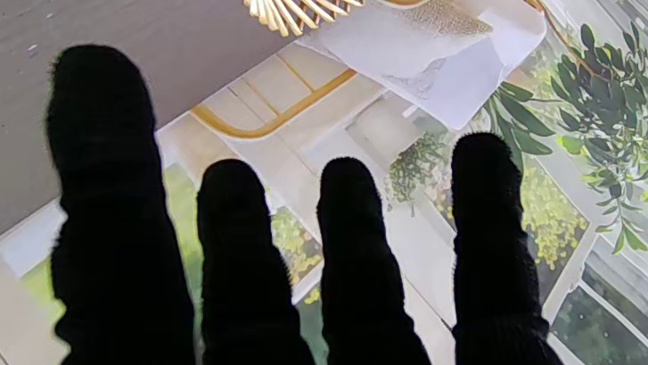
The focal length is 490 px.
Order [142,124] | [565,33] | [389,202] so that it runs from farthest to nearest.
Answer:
[565,33], [389,202], [142,124]

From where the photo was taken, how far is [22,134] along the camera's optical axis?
338 millimetres

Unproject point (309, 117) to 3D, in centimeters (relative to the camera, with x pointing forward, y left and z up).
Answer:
(56.0, 1.5, 7.6)

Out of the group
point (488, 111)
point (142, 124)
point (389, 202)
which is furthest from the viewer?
point (488, 111)

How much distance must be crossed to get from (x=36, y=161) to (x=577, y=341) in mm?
596

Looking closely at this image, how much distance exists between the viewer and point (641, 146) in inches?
30.66

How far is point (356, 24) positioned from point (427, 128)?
0.509 ft

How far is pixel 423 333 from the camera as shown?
520mm

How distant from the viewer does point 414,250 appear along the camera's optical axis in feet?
1.78

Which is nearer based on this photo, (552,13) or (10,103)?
(10,103)

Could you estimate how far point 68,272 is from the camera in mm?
85

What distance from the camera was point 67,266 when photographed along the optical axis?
85 millimetres

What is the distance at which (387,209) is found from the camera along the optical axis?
545 mm

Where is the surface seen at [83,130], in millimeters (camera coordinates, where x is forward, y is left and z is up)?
(86, 41, 9)

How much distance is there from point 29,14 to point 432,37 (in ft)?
1.56

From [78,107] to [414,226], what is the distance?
49.1 centimetres

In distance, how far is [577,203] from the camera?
0.67m

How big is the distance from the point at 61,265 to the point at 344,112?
0.50 metres

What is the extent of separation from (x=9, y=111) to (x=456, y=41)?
50.4 centimetres

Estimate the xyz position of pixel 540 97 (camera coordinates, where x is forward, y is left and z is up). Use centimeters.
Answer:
(71.3, -33.0, 12.9)

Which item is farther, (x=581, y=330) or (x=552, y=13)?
(x=552, y=13)

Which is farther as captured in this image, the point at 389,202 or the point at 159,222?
the point at 389,202

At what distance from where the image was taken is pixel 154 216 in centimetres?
9.0
